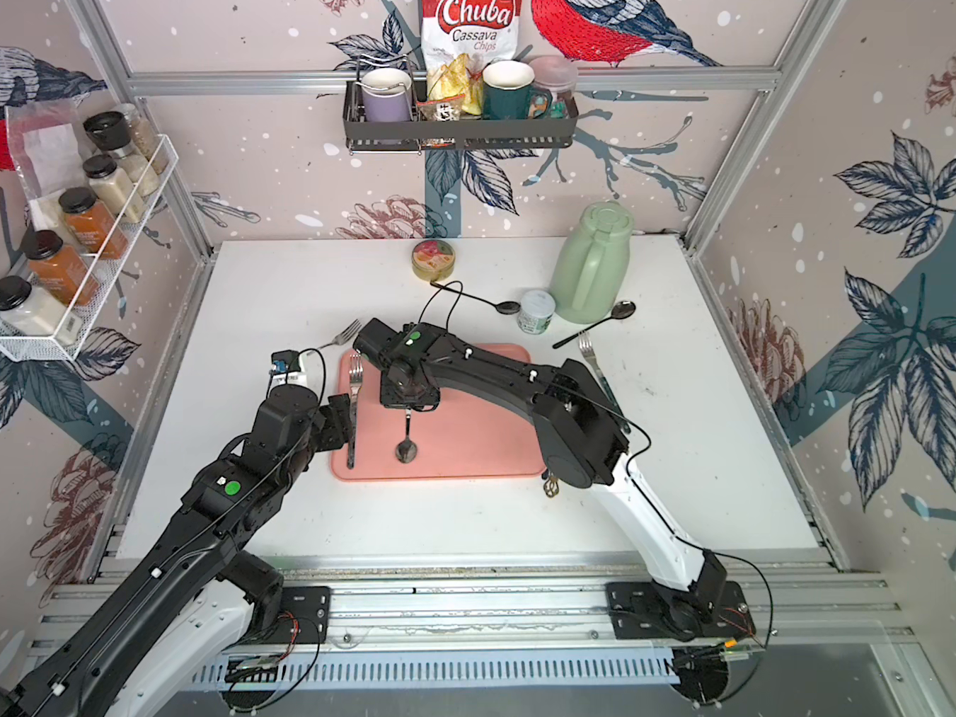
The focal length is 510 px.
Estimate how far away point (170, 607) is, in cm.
47.3
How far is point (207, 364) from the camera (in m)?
1.026
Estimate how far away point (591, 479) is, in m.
0.581
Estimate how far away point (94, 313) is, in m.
0.709
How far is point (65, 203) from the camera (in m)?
0.709
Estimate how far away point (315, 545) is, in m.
0.830
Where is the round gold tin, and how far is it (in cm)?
(432, 261), 115.8 cm
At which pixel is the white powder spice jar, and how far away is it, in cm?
(25, 311), 61.2 cm
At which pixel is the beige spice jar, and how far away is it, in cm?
(112, 189), 77.4 cm
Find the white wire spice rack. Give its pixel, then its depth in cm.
(47, 325), 63.4 cm
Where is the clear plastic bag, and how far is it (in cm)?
(50, 167), 72.0 cm
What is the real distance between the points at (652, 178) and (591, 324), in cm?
39.2
